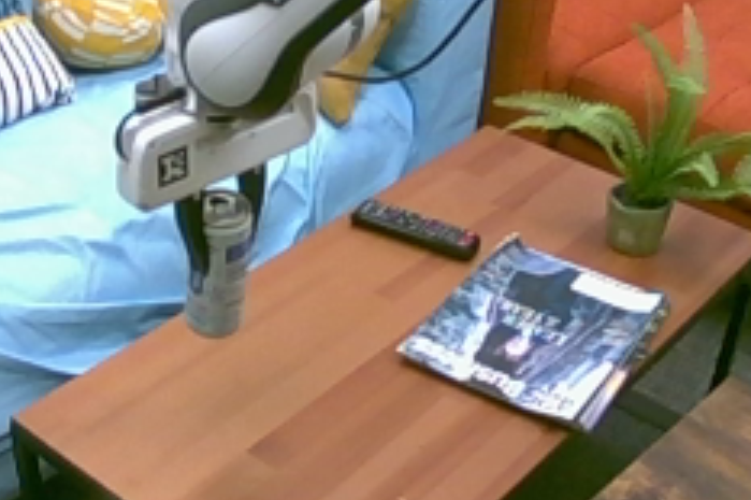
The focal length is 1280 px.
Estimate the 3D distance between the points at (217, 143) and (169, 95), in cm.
6.7
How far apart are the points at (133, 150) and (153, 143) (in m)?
0.018
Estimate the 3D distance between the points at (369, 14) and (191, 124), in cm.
18.1
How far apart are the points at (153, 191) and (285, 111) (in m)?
0.149
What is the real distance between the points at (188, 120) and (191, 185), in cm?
6.3
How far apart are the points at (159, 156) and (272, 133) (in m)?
0.123
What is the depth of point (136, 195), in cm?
108.0
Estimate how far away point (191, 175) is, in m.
1.103
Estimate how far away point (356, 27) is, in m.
0.981
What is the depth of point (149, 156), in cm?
106.2
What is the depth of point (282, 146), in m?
1.159
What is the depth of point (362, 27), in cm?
98.9
